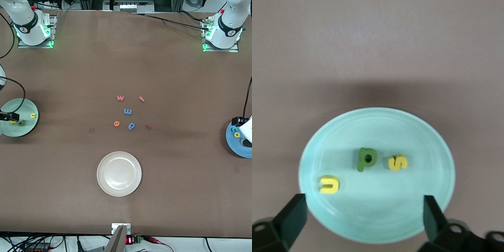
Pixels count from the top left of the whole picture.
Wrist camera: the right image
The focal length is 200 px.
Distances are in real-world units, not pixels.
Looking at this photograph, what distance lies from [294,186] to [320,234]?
91 millimetres

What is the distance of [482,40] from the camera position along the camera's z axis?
231mm

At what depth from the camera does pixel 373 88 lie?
0.249 m

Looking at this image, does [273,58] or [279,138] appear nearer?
[273,58]

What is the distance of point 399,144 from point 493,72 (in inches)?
5.65

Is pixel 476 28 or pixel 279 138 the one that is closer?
pixel 476 28

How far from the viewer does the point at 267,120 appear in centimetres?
26.3

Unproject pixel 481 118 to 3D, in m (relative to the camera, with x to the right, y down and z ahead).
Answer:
(0.132, -0.010, 0.258)

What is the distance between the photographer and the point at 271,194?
0.969ft

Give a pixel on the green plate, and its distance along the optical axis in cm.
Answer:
(431, 146), 25.6 cm

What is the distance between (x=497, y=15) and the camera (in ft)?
0.734

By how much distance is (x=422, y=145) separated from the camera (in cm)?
26.1

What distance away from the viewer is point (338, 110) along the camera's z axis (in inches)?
10.18

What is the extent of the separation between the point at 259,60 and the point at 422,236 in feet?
1.099

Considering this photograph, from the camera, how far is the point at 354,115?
23.9 cm

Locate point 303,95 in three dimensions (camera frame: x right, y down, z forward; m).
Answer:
(-0.093, -0.038, 0.253)

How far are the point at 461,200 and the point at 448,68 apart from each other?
188mm
